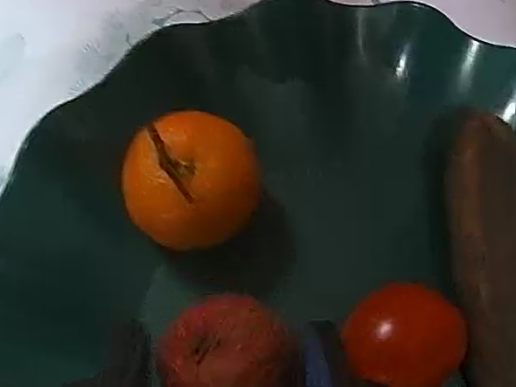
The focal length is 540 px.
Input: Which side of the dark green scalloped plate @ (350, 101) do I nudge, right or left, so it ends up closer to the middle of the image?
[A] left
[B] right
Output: [B] right
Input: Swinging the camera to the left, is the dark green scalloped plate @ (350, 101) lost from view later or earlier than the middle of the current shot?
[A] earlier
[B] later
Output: [A] earlier
